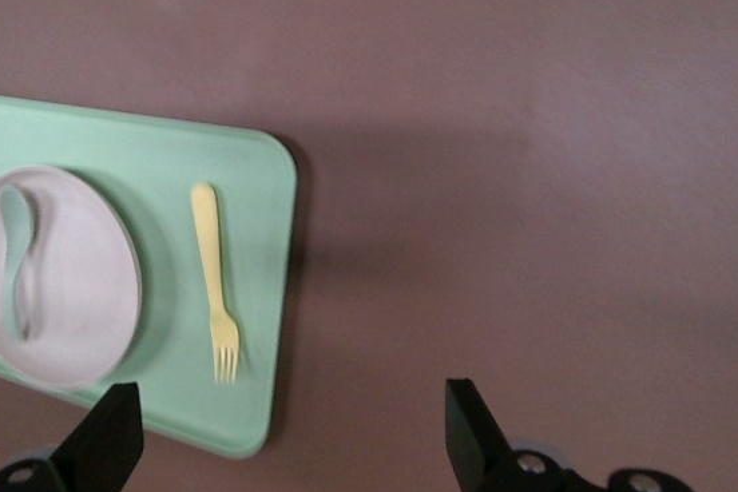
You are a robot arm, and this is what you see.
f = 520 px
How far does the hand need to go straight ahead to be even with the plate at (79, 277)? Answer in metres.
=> Estimated 0.295 m.
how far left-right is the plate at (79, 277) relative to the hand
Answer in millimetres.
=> Should be 208 mm to the left.
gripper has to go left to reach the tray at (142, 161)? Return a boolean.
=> True
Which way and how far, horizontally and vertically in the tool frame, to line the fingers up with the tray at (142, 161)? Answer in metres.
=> It's 0.141 m to the left and 0.061 m up in the gripper's frame.
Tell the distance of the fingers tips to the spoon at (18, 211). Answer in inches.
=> About 15.5 in from the spoon at (18, 211).
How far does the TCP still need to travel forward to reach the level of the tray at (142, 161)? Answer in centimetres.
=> The tray at (142, 161) is 27.6 cm ahead.
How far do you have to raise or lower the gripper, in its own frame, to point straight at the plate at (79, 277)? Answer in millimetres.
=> Move the gripper 44 mm down.
